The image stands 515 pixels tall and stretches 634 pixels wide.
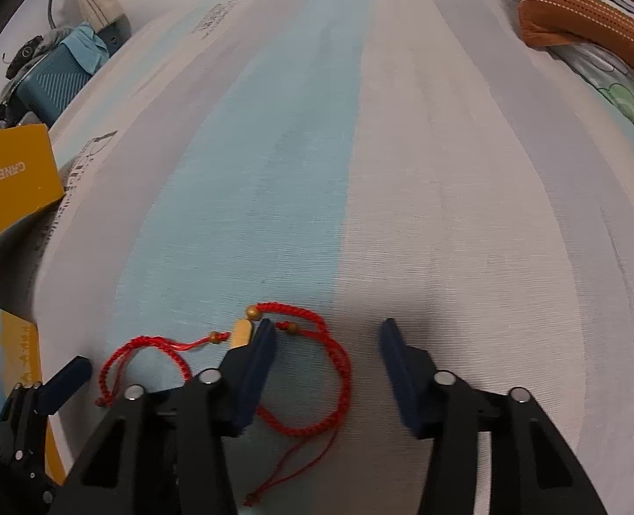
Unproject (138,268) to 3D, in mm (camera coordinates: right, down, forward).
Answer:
(-120, 7, 151)

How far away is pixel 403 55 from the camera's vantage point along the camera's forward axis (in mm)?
239

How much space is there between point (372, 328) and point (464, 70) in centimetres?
31.0

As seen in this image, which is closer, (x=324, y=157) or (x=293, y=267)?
(x=293, y=267)

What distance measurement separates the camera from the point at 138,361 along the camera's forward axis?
122mm

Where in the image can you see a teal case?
(49, 86)

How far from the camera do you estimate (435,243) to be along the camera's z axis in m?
0.132

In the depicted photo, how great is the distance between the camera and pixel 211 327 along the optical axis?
0.416 ft

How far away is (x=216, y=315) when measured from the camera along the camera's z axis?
13.0 centimetres

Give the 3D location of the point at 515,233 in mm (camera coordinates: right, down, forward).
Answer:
(118, -15, 127)

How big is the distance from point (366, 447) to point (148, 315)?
0.137m

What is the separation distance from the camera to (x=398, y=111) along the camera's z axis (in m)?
0.188

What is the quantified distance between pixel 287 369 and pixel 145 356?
8.6 cm

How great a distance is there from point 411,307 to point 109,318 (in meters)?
0.187

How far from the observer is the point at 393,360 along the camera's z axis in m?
0.087

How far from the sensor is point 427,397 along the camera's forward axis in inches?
2.51

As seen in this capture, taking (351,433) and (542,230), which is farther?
(542,230)

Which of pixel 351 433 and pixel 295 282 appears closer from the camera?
pixel 351 433
